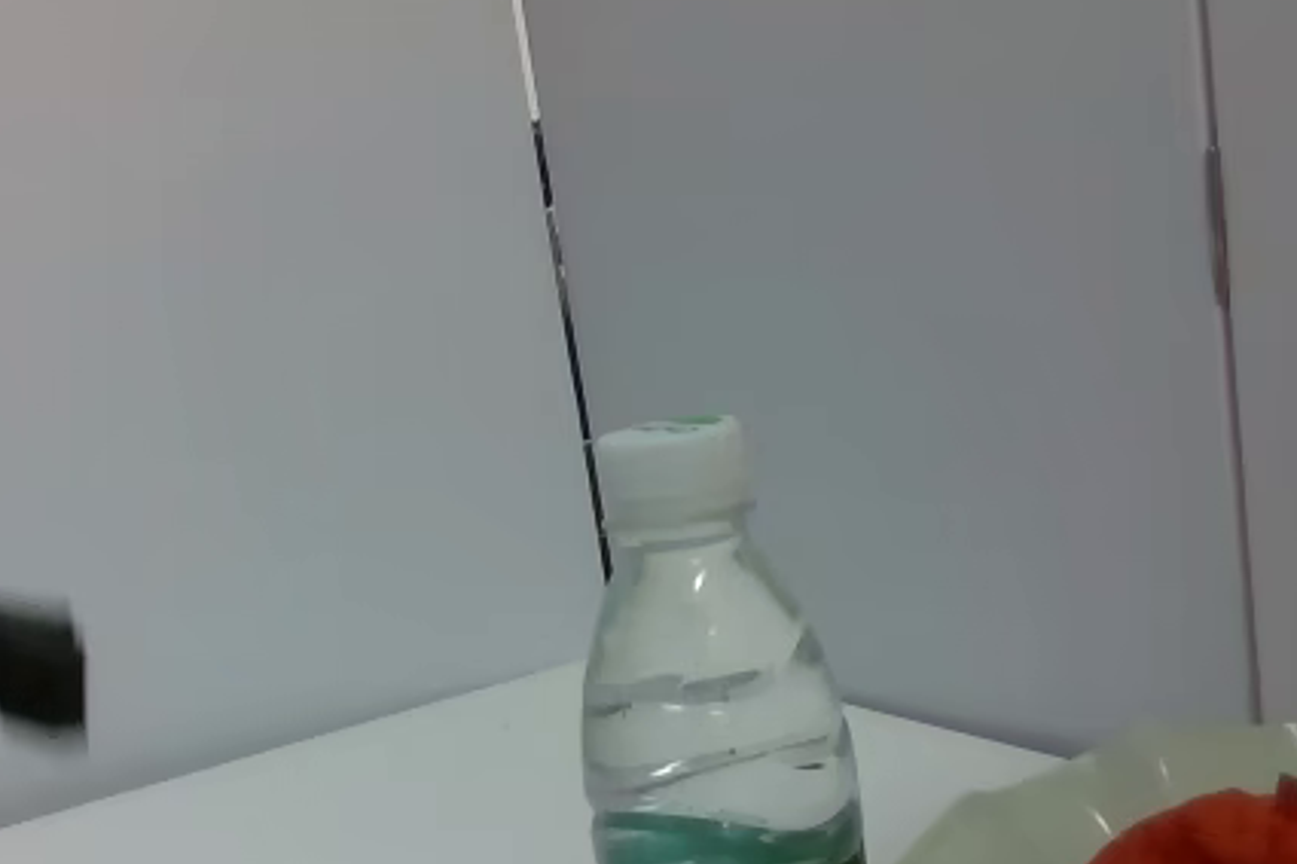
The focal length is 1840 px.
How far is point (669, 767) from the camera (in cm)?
38.4
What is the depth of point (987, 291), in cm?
66.4
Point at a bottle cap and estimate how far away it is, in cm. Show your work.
Position in the image: (672, 474)
Endpoints: (598, 482), (746, 464)
Size in pixels = sqrt((746 - 598)^2 + (482 - 464)^2) = 149 px
True size: about 3.1 cm
Depth = focal length * true size / size in pixels = 1840 * 3.1 / 149 = 38.3 cm
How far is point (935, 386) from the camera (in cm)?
70.0
